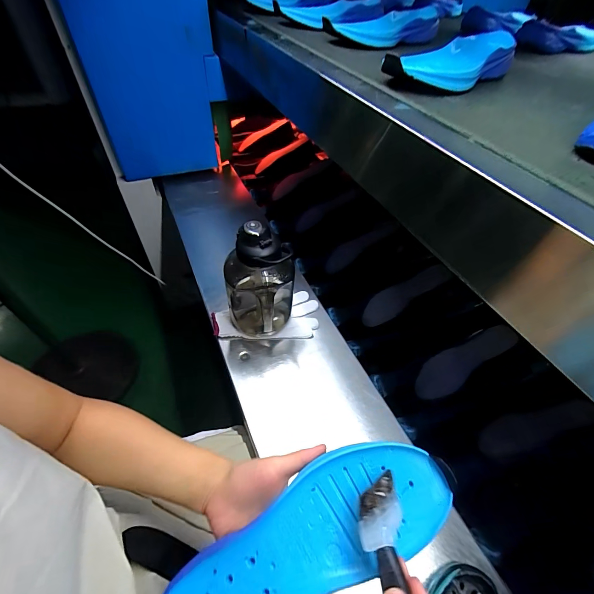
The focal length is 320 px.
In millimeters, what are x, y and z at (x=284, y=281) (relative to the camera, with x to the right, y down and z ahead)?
(-24, -28, 584)

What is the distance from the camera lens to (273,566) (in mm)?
258

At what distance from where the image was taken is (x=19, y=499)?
0.183 m

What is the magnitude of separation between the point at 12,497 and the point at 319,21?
881 millimetres

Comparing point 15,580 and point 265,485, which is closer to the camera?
point 15,580

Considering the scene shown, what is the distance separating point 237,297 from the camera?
0.640 m

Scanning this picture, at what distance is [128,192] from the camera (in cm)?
102.0

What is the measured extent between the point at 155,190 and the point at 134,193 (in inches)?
2.45

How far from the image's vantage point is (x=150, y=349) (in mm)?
1497

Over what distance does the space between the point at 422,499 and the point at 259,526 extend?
140mm

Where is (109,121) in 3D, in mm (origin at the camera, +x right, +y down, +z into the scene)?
(-667, -623, 1148)

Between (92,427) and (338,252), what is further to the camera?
(338,252)

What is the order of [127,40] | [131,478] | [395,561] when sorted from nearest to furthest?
1. [395,561]
2. [131,478]
3. [127,40]

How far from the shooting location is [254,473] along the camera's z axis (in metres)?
0.293

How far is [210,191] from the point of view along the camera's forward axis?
1.016m

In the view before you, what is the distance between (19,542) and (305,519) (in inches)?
7.70

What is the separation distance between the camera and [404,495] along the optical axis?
268mm

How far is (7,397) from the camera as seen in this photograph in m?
0.243

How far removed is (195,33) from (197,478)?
87.6cm

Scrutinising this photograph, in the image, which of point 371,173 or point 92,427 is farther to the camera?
point 371,173

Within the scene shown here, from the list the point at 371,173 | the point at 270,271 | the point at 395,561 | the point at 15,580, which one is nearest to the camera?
the point at 15,580

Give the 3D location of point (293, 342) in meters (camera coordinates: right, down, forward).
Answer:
(-0.008, 0.095, 0.650)

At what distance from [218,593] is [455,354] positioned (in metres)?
0.562
